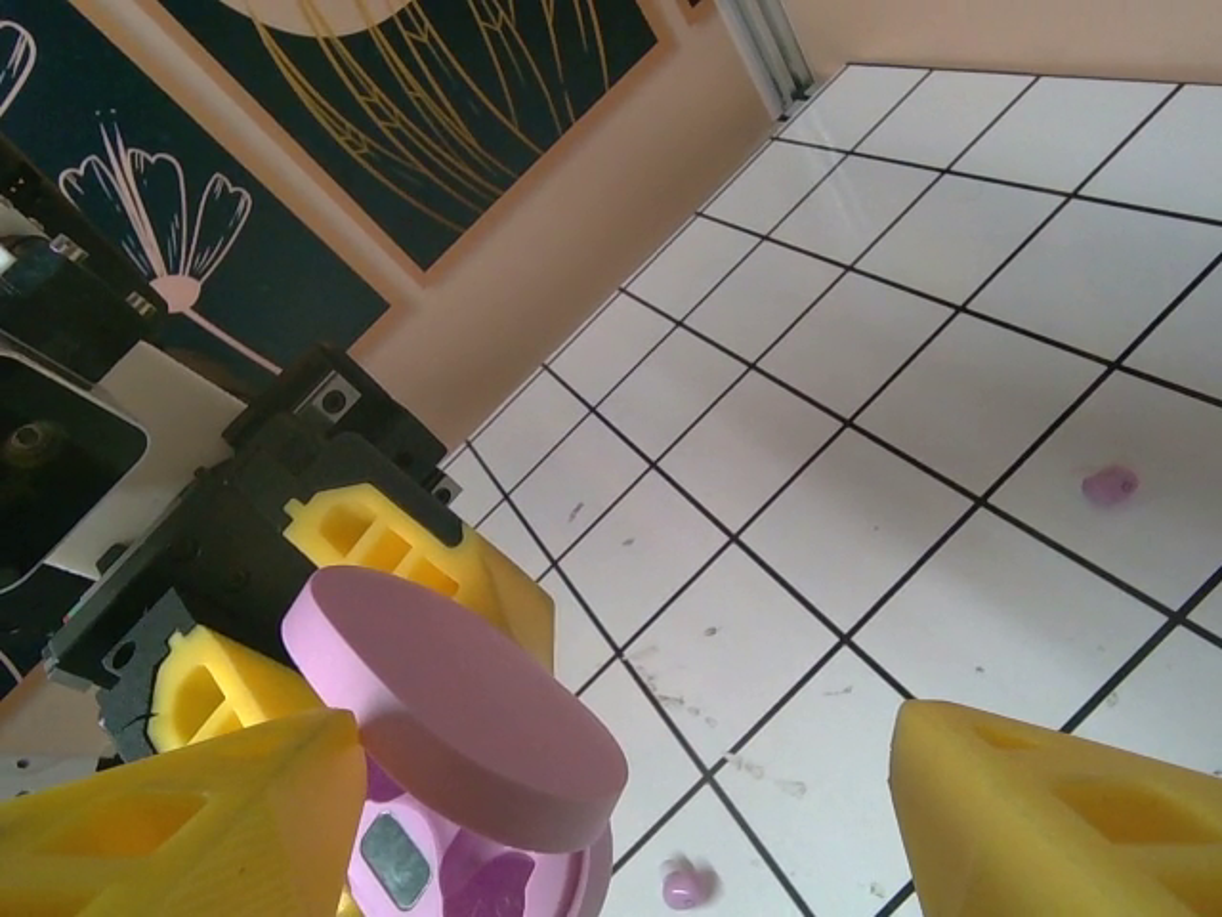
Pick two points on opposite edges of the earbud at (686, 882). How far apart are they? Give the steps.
Physical size: about 2.6 cm
Opposite edges: (663, 882), (716, 882)
Size in pixels = 716 - 663 = 53 px
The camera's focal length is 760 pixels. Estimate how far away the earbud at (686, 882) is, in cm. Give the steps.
Distance from the camera = focal length * physical size / size in pixels = 760 * 2.6 / 53 = 37.3 cm
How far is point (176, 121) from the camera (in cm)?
56.0
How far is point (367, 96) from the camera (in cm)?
61.2
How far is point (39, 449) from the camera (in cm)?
12.9
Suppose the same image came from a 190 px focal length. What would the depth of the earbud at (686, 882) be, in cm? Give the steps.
Distance from the camera = focal length * physical size / size in pixels = 190 * 2.6 / 53 = 9.3 cm
